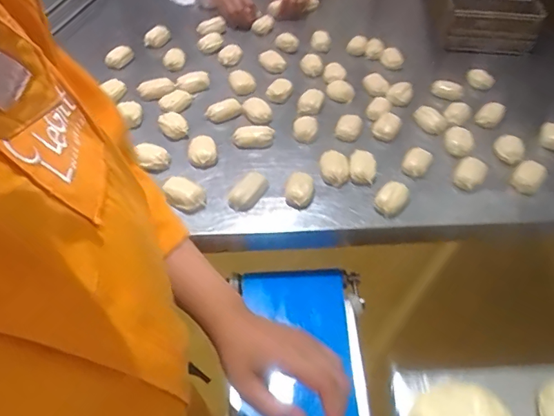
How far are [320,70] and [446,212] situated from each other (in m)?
0.51

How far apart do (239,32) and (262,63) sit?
17.4 cm

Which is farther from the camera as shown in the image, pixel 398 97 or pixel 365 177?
pixel 398 97

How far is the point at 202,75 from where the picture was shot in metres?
0.93

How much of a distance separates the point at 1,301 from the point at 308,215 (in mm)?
496

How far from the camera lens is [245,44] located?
1.11 m

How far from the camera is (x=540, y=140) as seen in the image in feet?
2.54

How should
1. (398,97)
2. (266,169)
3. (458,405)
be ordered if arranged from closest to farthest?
(458,405) < (266,169) < (398,97)

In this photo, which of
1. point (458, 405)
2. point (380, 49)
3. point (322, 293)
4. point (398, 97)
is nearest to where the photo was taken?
point (458, 405)

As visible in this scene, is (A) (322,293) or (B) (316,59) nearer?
(A) (322,293)

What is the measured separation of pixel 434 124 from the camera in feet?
2.63

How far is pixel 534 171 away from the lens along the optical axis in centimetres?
68.6

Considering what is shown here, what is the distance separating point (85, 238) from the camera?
0.23m

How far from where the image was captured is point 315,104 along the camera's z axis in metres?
0.86

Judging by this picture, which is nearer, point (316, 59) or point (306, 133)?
point (306, 133)

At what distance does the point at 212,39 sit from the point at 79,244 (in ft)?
3.13

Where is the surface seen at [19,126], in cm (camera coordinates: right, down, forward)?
(-10.7, -3.4, 19.7)

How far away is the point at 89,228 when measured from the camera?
0.24 m

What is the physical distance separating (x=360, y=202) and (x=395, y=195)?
5.6 centimetres

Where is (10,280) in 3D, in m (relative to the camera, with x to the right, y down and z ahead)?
(-0.109, 0.030, 0.197)

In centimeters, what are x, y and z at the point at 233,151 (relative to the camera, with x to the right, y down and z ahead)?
(-7.5, -10.0, 79.5)

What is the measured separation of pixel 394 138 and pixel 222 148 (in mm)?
310

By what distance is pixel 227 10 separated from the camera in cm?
117.3
